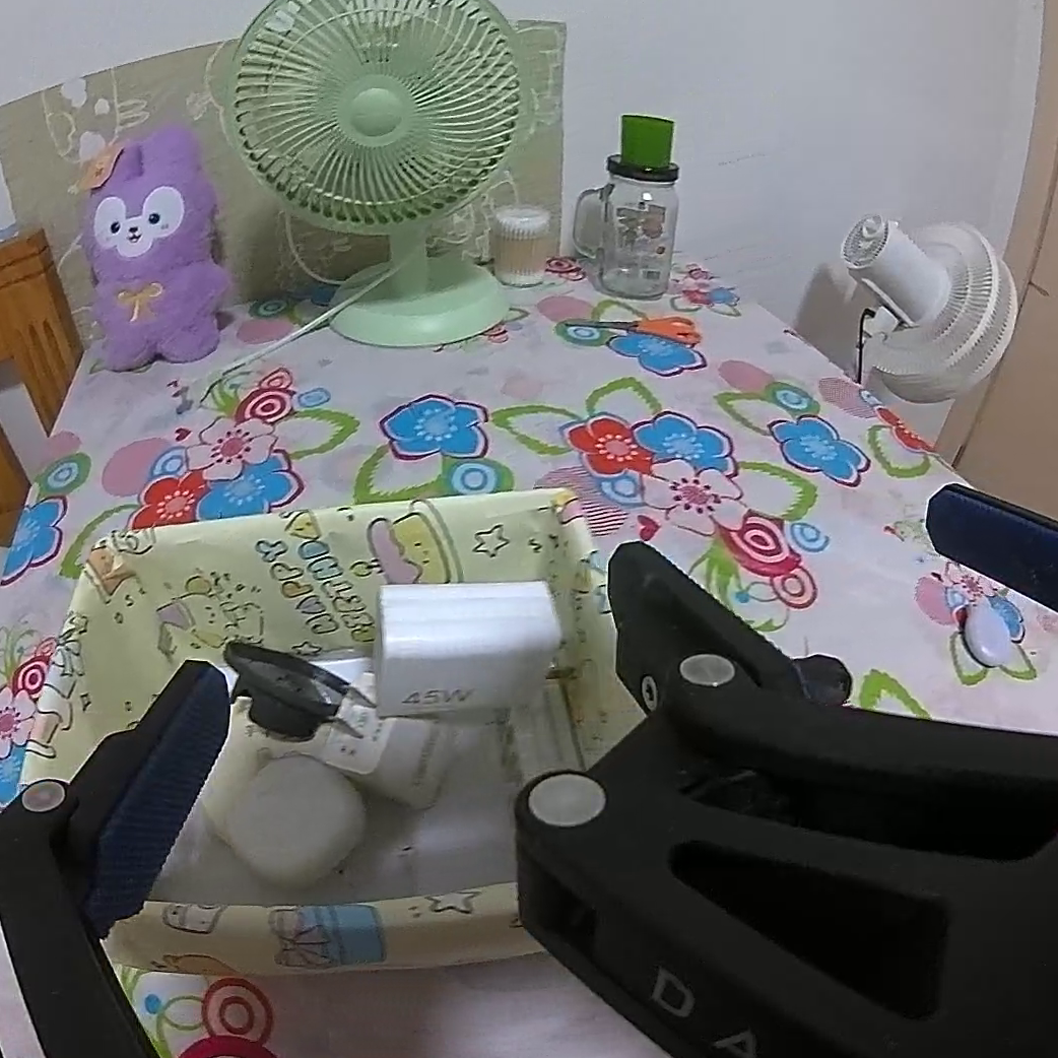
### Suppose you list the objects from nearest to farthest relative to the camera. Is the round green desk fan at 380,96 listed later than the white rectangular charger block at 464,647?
Yes.

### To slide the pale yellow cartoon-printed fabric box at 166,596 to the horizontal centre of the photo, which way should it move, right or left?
Right.

